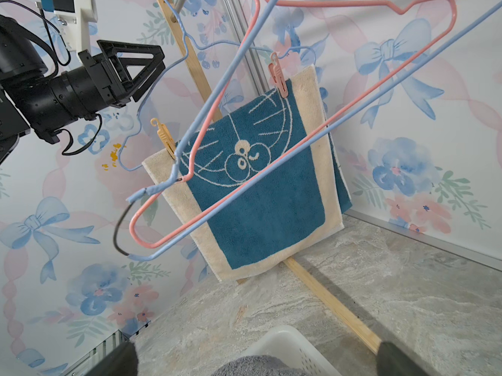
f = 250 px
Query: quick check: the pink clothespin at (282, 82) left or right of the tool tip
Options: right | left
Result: right
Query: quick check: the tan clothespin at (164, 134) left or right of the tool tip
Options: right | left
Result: left
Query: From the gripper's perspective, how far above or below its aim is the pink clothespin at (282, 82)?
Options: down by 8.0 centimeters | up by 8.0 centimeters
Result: up by 8.0 centimeters
